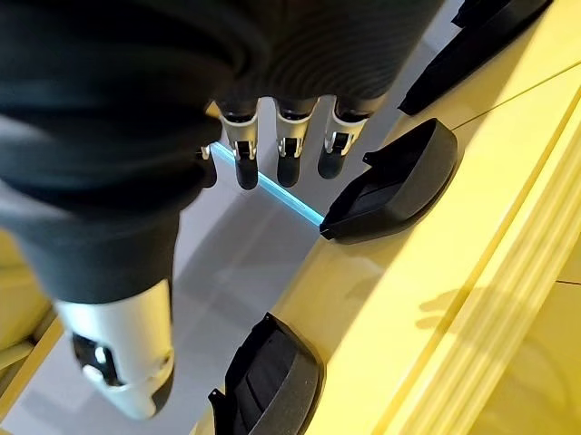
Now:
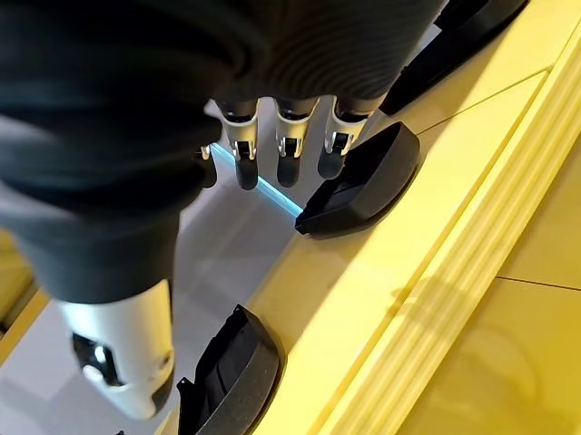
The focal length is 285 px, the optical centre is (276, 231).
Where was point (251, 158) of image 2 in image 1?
on the gripper
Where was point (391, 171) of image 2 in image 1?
[430, 169]
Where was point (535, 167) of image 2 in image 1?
out of view
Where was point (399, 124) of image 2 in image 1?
[434, 121]
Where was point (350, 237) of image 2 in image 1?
[383, 241]
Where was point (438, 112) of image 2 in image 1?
[468, 109]
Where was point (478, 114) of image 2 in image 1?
[520, 106]
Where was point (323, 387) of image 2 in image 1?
[376, 399]
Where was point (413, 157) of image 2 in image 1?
[451, 154]
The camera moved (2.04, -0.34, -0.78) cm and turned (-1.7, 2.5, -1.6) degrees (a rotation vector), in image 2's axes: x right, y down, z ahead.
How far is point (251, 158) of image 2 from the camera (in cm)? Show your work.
In image 1: it moves with the camera, so can't triangulate
Estimated depth: about 17.3 cm
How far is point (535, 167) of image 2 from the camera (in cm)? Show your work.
In image 1: out of view, so can't triangulate
Estimated depth: about 20.3 cm
